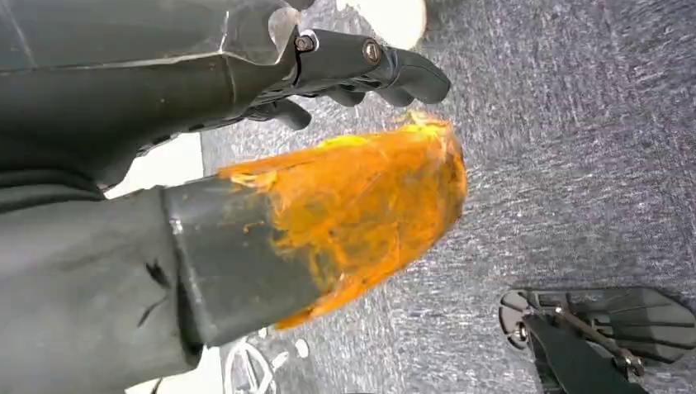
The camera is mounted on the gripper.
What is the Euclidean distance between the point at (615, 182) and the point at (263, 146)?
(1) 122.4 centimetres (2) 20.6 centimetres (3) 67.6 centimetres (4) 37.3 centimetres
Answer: (3)
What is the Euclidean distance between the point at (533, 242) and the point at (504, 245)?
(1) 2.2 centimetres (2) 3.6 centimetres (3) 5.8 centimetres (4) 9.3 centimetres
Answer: (2)
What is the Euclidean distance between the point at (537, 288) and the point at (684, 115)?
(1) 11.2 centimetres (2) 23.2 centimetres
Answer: (2)
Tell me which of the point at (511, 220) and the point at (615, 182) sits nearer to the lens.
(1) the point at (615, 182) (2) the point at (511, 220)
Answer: (1)
